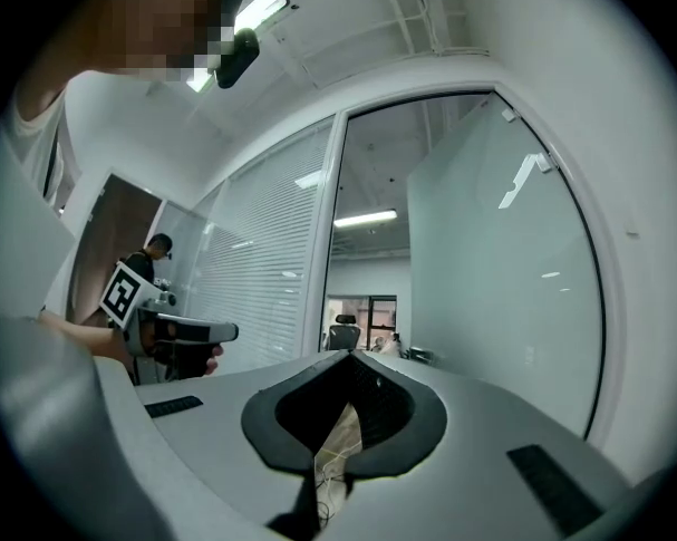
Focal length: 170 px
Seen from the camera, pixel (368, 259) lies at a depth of 17 ft.
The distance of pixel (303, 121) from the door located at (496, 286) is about 5 ft.
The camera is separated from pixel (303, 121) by 3 ft.
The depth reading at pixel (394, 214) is 10 ft.
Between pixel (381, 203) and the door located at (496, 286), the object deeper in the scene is pixel (381, 203).
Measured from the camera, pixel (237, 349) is 2 ft away.
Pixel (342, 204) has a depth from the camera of 12 ft.
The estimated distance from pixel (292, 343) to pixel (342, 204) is 11 ft.
